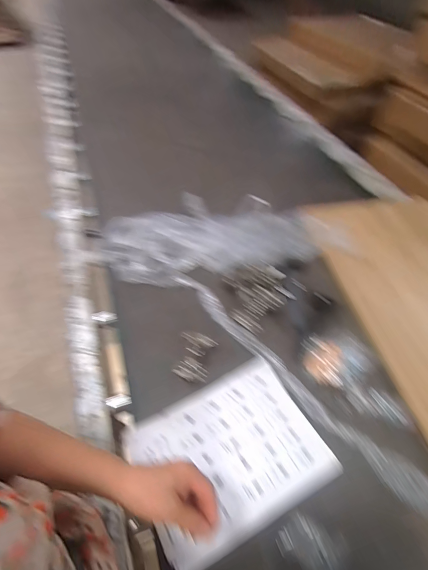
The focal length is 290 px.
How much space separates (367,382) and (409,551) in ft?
0.825

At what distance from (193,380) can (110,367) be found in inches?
6.76

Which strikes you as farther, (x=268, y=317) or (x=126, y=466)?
(x=268, y=317)

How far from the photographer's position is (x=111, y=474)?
1.001 feet

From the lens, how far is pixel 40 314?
6.294ft

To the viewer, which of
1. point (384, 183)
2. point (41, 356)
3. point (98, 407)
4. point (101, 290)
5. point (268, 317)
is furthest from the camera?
point (41, 356)

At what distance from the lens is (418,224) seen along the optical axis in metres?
0.812

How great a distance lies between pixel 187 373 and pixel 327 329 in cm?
30.5

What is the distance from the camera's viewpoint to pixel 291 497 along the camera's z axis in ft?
1.375

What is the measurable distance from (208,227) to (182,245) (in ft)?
0.266

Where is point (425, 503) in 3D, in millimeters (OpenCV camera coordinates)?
(321, 331, 412)

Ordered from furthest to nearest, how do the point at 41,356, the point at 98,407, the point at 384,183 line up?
the point at 41,356 > the point at 384,183 > the point at 98,407

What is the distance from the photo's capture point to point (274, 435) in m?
0.486

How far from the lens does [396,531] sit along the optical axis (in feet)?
1.280

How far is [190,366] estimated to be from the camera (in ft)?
1.802

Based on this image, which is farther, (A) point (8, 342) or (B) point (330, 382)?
(A) point (8, 342)

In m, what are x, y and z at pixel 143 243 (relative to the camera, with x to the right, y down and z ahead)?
(-0.178, -0.100, 0.758)

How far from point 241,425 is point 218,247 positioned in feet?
1.364

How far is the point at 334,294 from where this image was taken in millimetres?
711

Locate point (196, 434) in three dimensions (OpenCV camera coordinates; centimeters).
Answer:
(-3.0, 25.8, 48.3)

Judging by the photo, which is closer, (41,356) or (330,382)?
(330,382)

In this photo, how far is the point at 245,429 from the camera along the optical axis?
493 mm

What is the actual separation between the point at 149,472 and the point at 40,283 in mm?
2032
